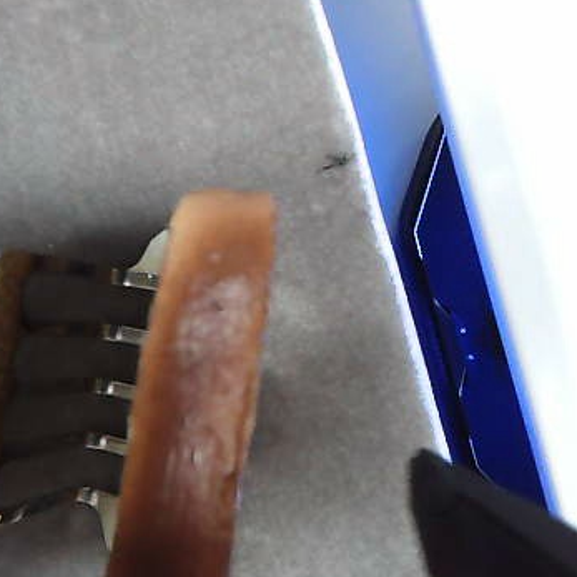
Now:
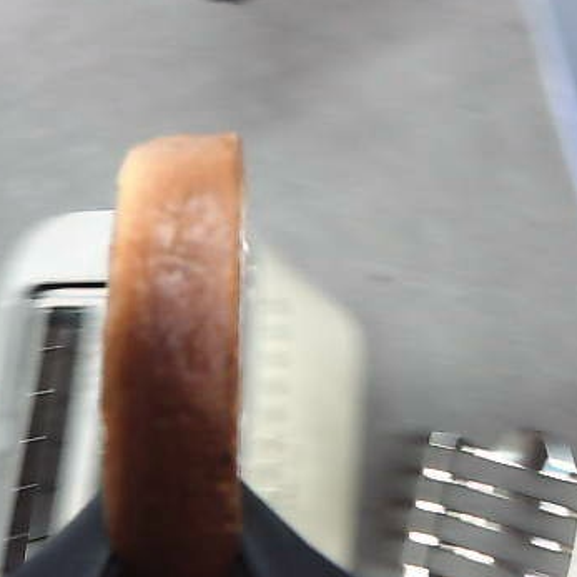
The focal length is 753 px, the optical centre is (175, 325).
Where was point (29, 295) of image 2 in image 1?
out of view
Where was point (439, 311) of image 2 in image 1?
[31, 41]
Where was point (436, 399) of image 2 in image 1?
[40, 197]
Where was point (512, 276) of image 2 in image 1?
out of view
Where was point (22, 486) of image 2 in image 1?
out of view
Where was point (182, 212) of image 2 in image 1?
moved
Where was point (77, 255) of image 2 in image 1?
out of view
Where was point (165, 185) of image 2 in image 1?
moved
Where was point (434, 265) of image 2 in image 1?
out of view
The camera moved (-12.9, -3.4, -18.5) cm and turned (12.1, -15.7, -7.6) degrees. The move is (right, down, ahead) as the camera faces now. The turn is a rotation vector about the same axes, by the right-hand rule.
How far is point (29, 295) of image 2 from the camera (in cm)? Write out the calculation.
Match in image 1: out of view, so can't triangulate
Estimated depth: about 40.9 cm
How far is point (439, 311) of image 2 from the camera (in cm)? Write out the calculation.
Match in image 1: (31, 41)
Lens distortion: small
Without the rotation = (31, 41) rotated by (-12.1, 15.7, 7.6) degrees = (268, 212)
Parallax in x = 268 - 439 = -171 px
Pixels from centre = 268 - 175 = 93 px
Depth = (focal length * move right - pixels from centre * move ahead) / parallax = (753 * (-12.9) - 93 * (-18.5)) / (-171) = (-9713.7 - (-1720.5)) / (-171) = -7993.2 / (-171) = 46.7 cm
